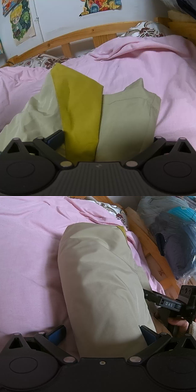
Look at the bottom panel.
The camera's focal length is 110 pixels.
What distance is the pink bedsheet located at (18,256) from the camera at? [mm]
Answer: About 134 mm
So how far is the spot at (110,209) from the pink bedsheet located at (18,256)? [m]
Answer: About 0.459 m
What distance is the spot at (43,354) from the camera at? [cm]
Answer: About 6.0 cm
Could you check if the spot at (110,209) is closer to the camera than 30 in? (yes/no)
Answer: Yes
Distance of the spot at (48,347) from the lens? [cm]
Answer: About 7.1 cm
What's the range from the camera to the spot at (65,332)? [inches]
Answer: About 5.2 in
